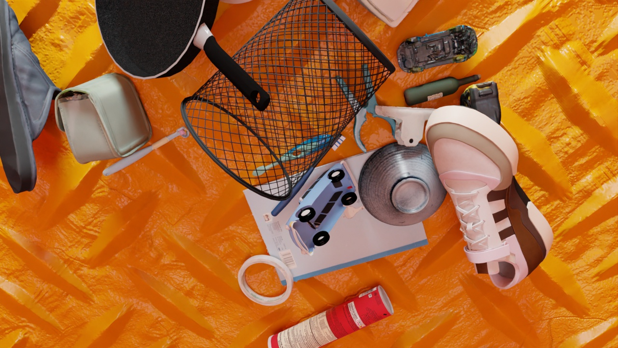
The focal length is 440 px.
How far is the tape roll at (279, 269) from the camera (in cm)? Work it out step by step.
Edge pixels: (237, 280), (293, 280)
Actual size ≈ 9.2 cm
Size in pixels = 293 - 237 = 56 px
Depth = focal length * actual size / size in pixels = 440 * 9.2 / 56 = 72.3 cm
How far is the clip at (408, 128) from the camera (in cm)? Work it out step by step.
Edge pixels: (375, 107), (434, 110)
Actual size ≈ 8.4 cm
Size in pixels = sqrt((434 - 375)^2 + (110 - 107)^2) = 59 px
Depth = focal length * actual size / size in pixels = 440 * 8.4 / 59 = 62.6 cm
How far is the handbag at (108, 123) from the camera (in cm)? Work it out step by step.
Edge pixels: (58, 128), (139, 98)
Actual size ≈ 11.9 cm
Size in pixels = sqrt((139 - 58)^2 + (128 - 98)^2) = 86 px
Depth = focal length * actual size / size in pixels = 440 * 11.9 / 86 = 60.9 cm
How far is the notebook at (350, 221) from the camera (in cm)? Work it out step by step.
Edge pixels: (282, 263), (421, 223)
Actual size ≈ 22.8 cm
Size in pixels = sqrt((421 - 282)^2 + (263 - 223)^2) = 145 px
Depth = focal length * actual size / size in pixels = 440 * 22.8 / 145 = 69.2 cm
